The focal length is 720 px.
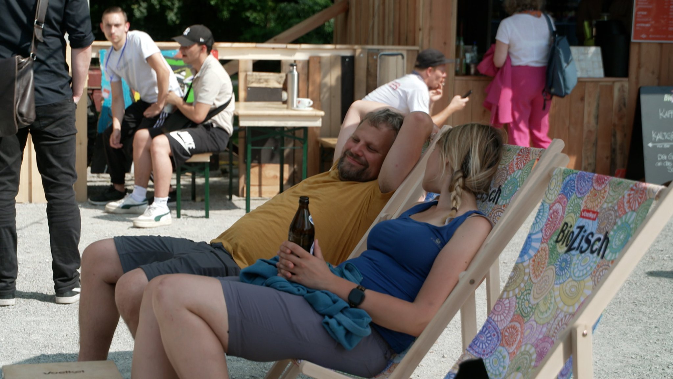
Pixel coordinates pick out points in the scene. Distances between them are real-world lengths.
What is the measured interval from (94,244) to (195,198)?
4365 millimetres

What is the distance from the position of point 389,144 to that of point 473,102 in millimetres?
4444

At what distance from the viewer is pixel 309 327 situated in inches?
80.0

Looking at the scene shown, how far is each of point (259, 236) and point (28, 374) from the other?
1.06 meters

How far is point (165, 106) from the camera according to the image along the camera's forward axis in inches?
242

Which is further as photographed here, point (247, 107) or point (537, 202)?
point (247, 107)

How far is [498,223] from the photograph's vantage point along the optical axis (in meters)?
2.25

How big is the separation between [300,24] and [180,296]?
7.07 m

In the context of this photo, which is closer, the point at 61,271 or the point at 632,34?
the point at 61,271

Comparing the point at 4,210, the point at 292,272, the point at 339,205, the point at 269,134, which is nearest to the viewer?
the point at 292,272

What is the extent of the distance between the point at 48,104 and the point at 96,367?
1.91 m

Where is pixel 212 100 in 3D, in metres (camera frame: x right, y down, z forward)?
(-1.02, -0.73, 5.90)

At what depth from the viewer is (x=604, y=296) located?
177cm

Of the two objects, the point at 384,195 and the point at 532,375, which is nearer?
the point at 532,375

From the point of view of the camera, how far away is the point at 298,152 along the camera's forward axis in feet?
23.8

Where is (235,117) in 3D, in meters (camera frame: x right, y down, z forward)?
(-1.09, -0.78, 7.78)

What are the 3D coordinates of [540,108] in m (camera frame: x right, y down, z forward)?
(1.90, -0.75, 6.70)

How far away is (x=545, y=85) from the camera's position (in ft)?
21.7

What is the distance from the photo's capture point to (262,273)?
2.23 metres

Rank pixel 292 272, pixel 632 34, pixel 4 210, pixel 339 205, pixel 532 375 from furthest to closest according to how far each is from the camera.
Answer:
pixel 632 34
pixel 4 210
pixel 339 205
pixel 292 272
pixel 532 375

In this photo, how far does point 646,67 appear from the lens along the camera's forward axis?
7.63 meters

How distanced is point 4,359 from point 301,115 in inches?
140

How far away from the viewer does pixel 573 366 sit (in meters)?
1.74
